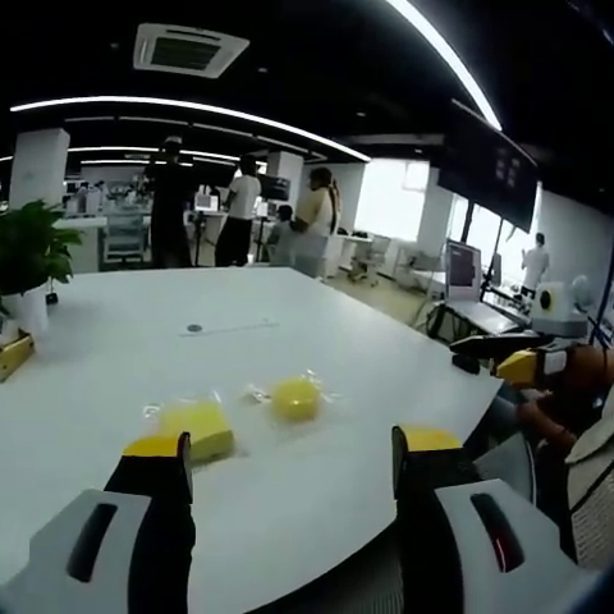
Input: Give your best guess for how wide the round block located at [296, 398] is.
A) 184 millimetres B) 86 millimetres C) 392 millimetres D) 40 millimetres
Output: B) 86 millimetres
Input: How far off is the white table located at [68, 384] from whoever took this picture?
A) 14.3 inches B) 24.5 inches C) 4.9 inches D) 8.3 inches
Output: A) 14.3 inches
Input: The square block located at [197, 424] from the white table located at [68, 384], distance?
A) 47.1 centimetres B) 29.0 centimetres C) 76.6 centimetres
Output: B) 29.0 centimetres
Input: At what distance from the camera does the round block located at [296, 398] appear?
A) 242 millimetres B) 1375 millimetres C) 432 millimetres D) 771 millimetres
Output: C) 432 millimetres
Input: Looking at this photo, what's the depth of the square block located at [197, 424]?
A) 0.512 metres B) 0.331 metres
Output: B) 0.331 metres
